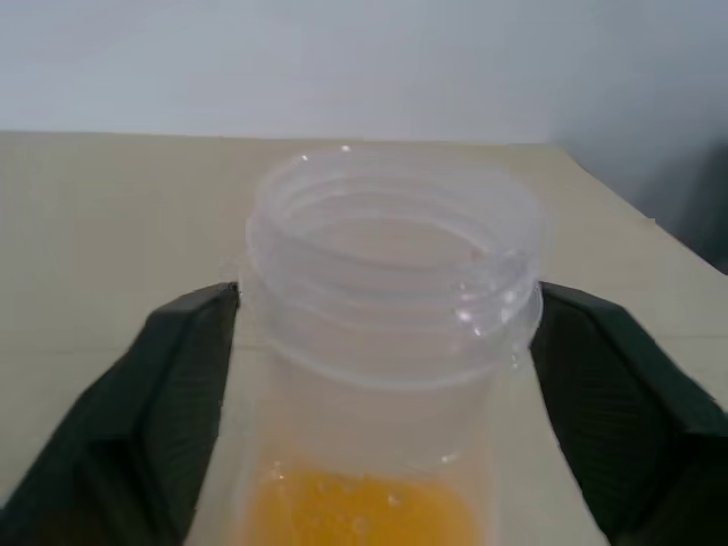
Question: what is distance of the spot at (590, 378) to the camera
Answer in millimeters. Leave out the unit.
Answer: 73

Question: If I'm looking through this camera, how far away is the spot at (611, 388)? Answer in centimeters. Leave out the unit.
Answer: 6.8

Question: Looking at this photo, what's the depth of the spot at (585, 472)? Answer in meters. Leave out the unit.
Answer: 0.073

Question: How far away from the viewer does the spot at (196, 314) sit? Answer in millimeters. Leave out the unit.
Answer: 75

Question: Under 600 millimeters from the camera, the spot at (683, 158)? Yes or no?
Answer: No.

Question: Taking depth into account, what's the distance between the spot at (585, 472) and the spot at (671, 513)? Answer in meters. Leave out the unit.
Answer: 0.013

